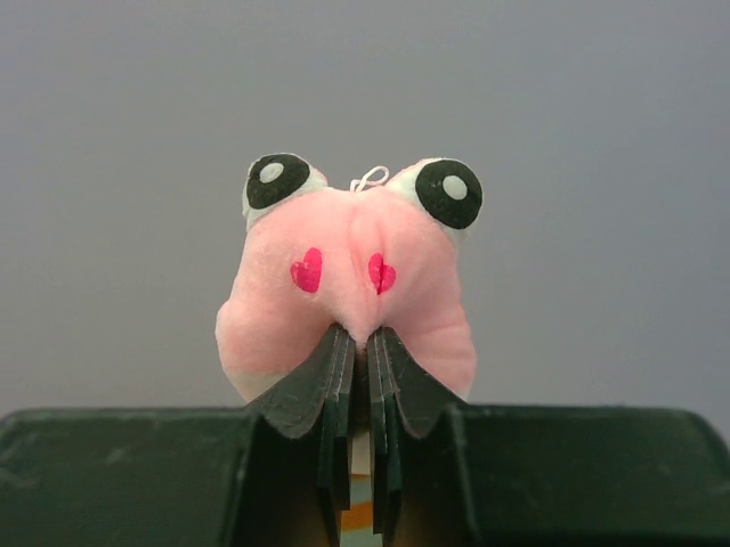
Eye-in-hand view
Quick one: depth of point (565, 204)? 0.344 meters
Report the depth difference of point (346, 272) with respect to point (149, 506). 0.103 meters
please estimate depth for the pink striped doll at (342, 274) 0.132 meters
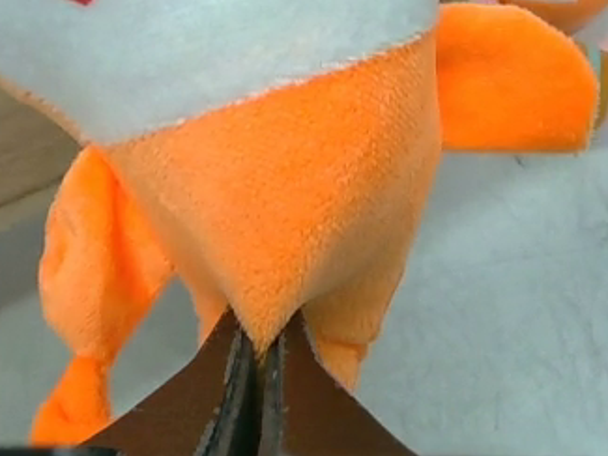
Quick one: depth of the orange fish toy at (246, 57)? 0.122 meters
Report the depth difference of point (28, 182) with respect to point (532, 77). 0.138 meters
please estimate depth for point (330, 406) 0.091 meters
